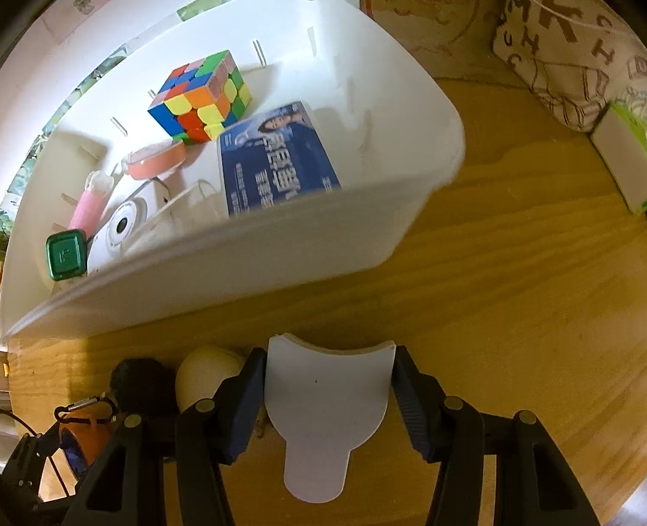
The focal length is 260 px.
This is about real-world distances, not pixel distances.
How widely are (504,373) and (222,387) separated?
0.134m

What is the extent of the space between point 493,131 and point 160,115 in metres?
0.244

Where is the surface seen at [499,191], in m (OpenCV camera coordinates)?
(0.111, -0.048, 0.136)

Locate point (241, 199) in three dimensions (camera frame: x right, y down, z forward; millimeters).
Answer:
(-38, -30, 116)

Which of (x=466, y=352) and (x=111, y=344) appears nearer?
(x=466, y=352)

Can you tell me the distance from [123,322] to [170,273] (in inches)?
3.86

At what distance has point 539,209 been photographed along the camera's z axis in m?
0.129

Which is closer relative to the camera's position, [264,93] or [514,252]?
[514,252]

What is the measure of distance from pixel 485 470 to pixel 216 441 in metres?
0.139

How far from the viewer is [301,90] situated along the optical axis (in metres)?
0.183

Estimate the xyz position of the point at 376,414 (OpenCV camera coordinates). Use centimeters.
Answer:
(2.1, 6.0, 9.1)

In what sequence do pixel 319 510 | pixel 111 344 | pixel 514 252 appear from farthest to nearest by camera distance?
pixel 111 344 > pixel 514 252 > pixel 319 510

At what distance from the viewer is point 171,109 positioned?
14.0cm

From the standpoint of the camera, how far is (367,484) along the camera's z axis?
9.9 centimetres

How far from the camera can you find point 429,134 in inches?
2.55

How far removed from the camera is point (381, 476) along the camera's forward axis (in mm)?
100

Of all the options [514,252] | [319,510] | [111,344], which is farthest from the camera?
[111,344]

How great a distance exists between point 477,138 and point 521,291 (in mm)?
110

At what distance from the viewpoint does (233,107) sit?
16.6cm

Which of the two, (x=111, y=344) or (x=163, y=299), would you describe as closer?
(x=163, y=299)

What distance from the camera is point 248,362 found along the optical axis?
0.098 metres

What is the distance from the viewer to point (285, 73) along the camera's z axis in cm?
19.5

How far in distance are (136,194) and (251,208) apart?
113 mm
